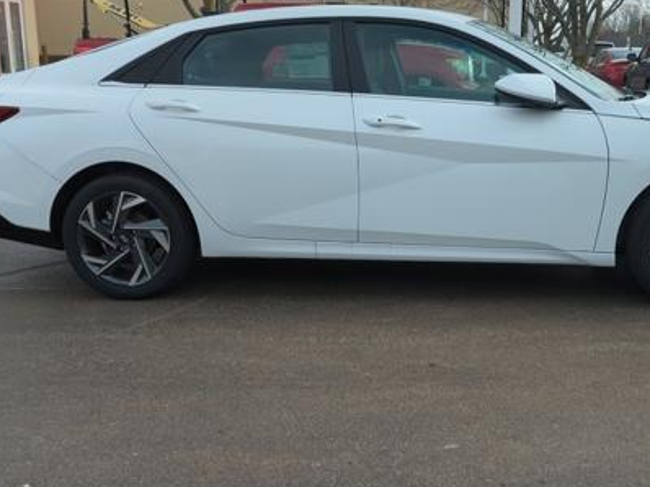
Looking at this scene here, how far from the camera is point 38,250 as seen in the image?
21.8 feet

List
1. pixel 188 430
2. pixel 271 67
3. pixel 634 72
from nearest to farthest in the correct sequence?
1. pixel 188 430
2. pixel 271 67
3. pixel 634 72

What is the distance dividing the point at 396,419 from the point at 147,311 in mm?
2040

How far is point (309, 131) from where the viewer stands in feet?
15.8

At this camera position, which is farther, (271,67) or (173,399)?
(271,67)

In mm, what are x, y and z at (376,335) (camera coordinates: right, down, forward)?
(276, 492, 4554)

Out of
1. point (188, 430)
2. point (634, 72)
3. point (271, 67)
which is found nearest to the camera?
point (188, 430)

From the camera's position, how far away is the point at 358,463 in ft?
10.6

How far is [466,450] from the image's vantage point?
10.7ft

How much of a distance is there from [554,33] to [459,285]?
1324 cm

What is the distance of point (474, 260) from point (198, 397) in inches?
71.4

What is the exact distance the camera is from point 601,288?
17.2ft

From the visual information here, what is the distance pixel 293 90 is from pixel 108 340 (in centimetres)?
171

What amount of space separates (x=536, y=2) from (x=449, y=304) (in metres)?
13.1

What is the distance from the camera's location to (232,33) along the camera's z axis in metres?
5.08

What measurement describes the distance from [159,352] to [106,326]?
1.88ft

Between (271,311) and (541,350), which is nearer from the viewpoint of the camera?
(541,350)

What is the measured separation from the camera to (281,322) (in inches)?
190

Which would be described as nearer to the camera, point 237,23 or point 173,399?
point 173,399

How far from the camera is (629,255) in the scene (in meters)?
4.72

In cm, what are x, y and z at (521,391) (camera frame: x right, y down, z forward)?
(88, 66, 377)

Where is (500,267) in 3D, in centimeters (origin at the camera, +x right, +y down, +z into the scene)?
(120, 16, 577)

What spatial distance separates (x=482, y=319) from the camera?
472cm
